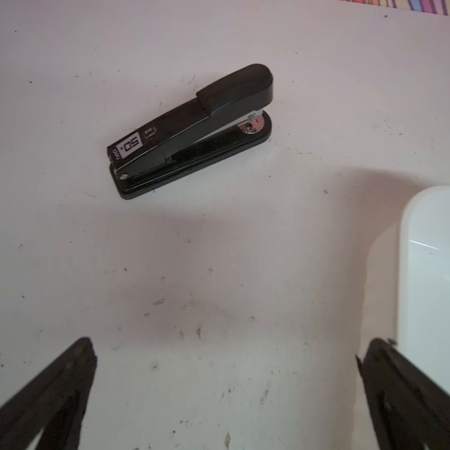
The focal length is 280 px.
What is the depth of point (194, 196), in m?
0.24
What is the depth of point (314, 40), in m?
0.35
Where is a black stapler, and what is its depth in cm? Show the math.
Pixel: (219, 123)
Opposite edges: (110, 170), (272, 96)
Span in pixels = sqrt((272 - 110)^2 + (170 - 96)^2) = 178 px
True span ≈ 14.3 cm
Distance = focal length * true span / span in pixels = 280 * 14.3 / 178 = 22.5 cm
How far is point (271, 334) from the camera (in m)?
0.20
